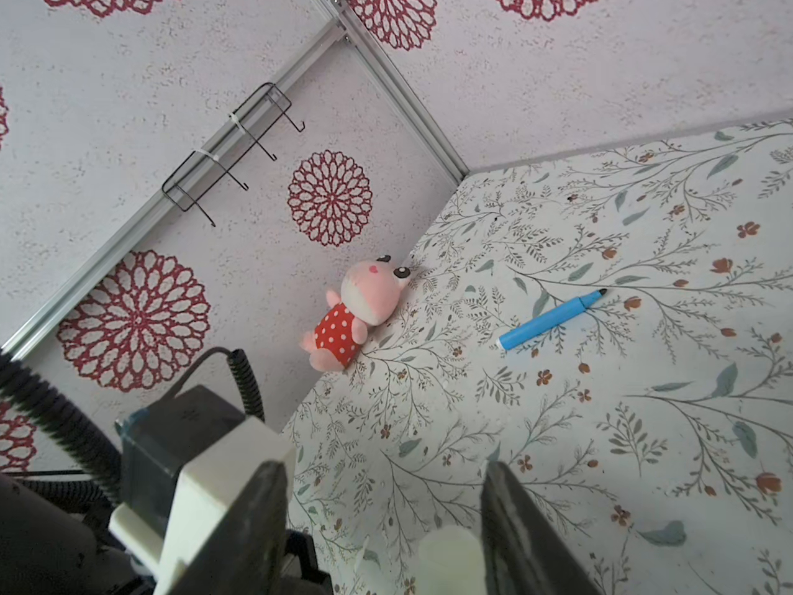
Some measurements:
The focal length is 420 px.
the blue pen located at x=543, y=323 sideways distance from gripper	right by 172 mm
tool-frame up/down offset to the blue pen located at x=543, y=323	down by 177 mm
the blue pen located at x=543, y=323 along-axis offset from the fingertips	294 mm
